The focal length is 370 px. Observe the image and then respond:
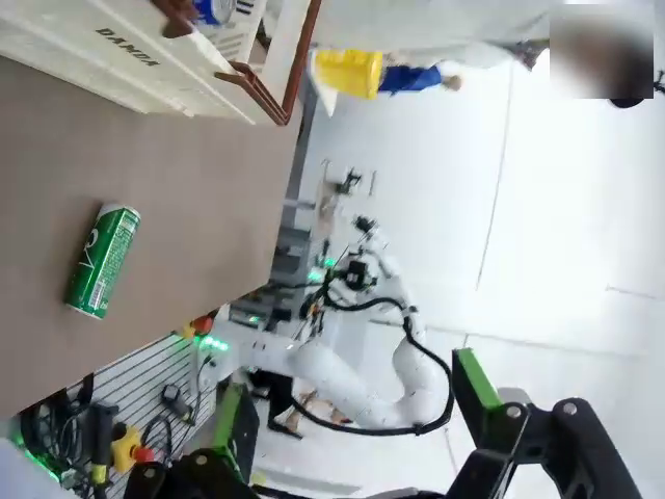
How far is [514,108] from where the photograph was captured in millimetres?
4229

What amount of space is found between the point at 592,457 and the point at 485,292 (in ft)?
15.813

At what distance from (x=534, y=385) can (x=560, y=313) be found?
3.384 feet

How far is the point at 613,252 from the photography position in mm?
4109

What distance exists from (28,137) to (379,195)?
180.63 inches

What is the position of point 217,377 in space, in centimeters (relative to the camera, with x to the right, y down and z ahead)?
(-39.9, 35.6, 114.9)

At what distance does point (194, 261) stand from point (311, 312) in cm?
267.8

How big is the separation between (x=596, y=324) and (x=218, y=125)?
207.13 inches

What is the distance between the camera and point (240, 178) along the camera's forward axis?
0.798m

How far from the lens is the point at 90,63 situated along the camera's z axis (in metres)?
0.235

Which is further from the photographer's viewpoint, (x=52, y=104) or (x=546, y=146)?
(x=546, y=146)

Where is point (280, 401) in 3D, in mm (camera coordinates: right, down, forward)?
(-645, 1436, 3853)

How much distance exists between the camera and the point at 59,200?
0.312 metres

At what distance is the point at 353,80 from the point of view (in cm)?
141.0

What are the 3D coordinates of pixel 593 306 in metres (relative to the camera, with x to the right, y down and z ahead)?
(3.412, 0.496, 4.221)

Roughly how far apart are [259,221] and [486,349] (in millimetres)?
4326

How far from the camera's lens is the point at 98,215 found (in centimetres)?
38.0

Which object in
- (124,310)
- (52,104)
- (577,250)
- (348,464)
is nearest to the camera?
(52,104)

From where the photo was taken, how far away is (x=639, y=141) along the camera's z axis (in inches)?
151.56

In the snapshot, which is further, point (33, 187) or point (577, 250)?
point (577, 250)

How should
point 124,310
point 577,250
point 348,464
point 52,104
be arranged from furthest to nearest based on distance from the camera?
point 577,250, point 348,464, point 124,310, point 52,104

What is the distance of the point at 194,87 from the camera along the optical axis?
291mm

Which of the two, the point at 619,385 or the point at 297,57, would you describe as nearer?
the point at 297,57
